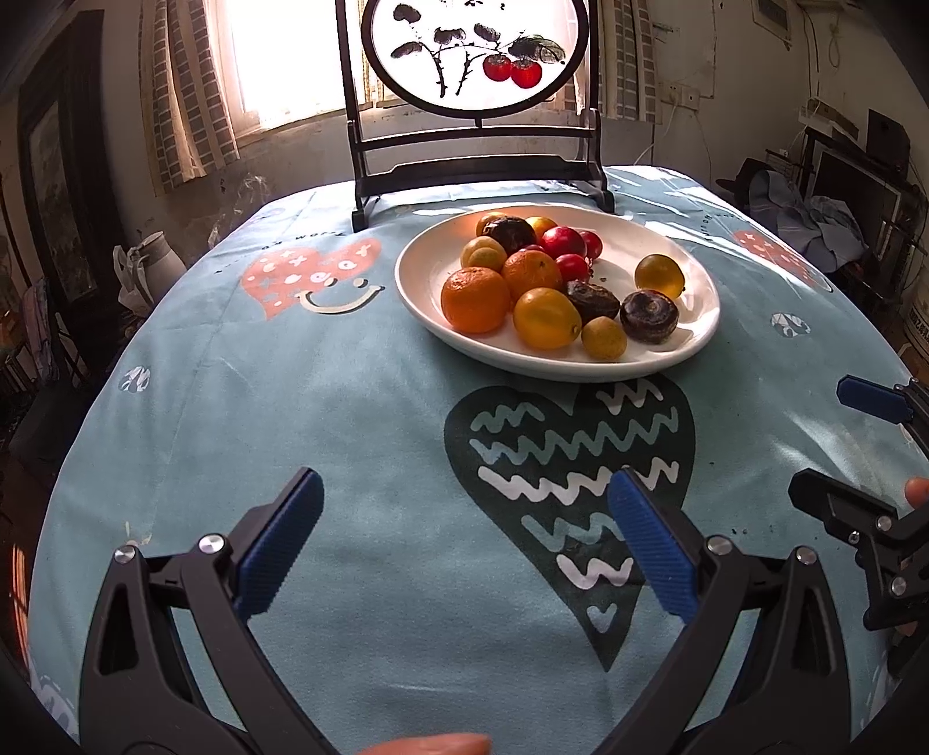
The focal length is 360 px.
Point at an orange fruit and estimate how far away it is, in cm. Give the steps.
Position in the image: (546, 320)
Opposite edges: (529, 291), (561, 347)
Span in the image = √((561 − 529)² + (347 − 291)²) = 64 px
Real span ≈ 3.9 cm
Distance from the camera = focal length × real span / span in the image = 360 × 3.9 / 64 = 21.9 cm
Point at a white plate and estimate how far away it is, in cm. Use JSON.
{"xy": [430, 258], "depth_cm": 30.1}
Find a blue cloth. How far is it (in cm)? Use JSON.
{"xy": [465, 585], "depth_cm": 13.3}
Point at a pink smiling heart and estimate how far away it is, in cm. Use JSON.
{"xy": [278, 273], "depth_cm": 32.8}
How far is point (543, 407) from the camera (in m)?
0.200
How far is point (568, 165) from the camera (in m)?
0.460
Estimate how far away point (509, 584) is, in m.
0.132
